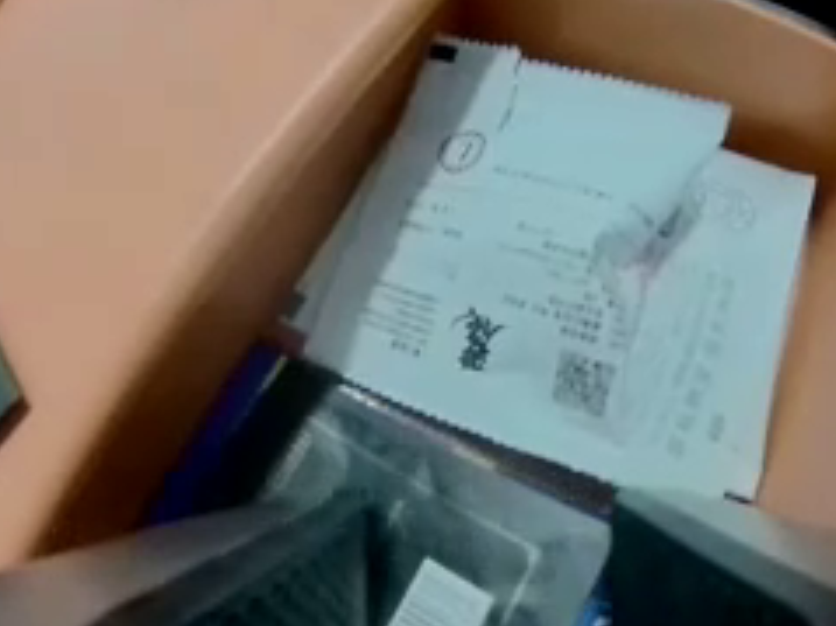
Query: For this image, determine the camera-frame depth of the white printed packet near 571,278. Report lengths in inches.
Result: 4.4
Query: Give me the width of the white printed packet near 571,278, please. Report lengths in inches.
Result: 4.6
